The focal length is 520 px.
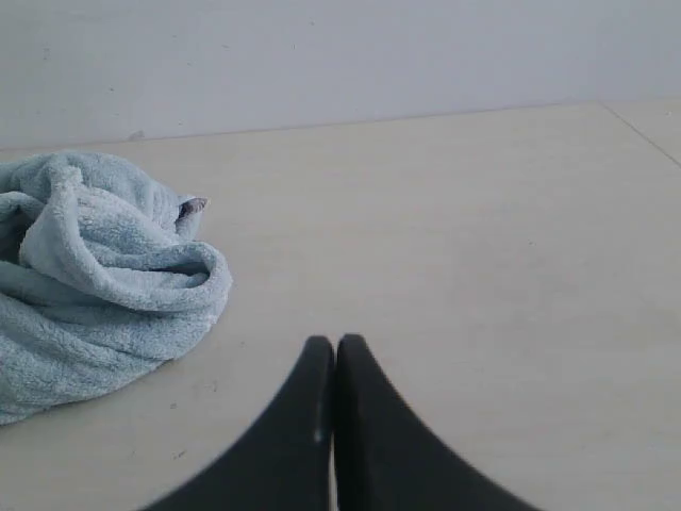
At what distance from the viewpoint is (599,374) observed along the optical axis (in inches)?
12.79

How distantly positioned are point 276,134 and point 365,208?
0.213 m

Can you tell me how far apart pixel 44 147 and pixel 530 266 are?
0.576 m

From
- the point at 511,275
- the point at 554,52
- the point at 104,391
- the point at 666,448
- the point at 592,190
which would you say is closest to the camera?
the point at 666,448

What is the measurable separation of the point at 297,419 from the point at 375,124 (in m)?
0.605

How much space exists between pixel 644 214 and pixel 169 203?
0.416 metres

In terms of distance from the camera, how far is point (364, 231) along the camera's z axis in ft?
1.526

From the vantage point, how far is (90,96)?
0.616m

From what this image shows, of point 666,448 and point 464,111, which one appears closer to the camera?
point 666,448

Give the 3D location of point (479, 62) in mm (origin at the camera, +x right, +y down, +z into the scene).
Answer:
(169, -206, 634)

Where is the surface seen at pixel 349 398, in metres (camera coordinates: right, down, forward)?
(0.002, 0.029, 0.091)

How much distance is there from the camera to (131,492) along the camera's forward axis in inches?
11.04

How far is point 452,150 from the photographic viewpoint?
1.921ft

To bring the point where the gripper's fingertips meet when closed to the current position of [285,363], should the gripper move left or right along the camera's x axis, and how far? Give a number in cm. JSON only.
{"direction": "left", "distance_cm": 3.5}

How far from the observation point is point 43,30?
56.2cm

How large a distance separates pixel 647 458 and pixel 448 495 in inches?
10.90

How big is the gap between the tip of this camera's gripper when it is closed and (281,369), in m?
0.232

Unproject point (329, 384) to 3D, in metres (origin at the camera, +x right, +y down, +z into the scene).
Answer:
(-0.002, 0.027, 0.095)

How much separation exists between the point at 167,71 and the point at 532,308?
1.547 feet

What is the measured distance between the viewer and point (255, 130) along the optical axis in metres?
0.664

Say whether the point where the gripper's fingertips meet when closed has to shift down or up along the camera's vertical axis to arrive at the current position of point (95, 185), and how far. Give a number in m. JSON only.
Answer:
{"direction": "up", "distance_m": 0.070}

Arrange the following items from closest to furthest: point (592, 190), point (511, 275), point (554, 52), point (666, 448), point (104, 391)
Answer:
point (666, 448) → point (104, 391) → point (511, 275) → point (592, 190) → point (554, 52)

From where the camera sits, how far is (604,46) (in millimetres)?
634

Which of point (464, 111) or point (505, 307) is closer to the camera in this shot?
point (505, 307)

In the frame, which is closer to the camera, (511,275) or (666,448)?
(666,448)

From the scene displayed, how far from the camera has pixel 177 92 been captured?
2.044 feet

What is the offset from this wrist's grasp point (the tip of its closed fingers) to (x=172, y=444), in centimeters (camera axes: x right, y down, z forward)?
(-9.4, 8.9, 18.2)
